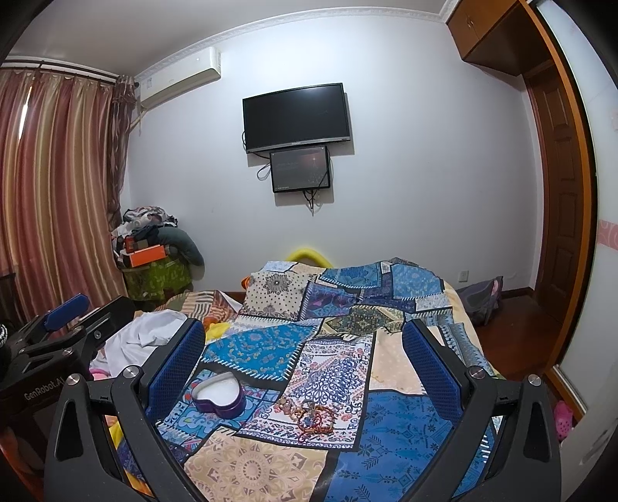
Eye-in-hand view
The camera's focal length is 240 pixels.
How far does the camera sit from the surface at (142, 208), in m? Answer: 1.62
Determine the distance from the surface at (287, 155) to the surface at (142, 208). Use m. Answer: 1.25
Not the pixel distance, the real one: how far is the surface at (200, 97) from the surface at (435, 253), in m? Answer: 2.27
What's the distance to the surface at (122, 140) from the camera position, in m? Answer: 1.61
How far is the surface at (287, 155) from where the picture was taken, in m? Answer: 1.52
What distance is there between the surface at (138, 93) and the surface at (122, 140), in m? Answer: 0.57
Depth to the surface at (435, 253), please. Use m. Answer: 1.57
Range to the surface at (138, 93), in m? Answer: 1.60
